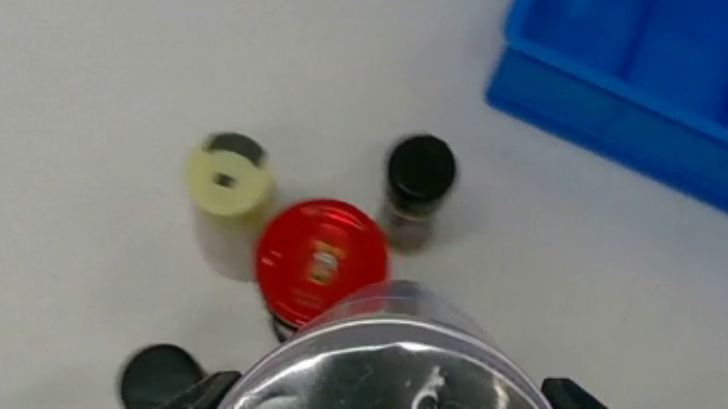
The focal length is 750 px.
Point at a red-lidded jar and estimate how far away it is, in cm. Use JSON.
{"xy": [322, 261], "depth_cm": 35.6}
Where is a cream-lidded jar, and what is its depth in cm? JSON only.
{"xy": [229, 200], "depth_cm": 38.6}
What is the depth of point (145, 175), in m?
0.49
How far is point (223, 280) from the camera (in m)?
0.48
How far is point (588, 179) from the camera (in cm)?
53.1
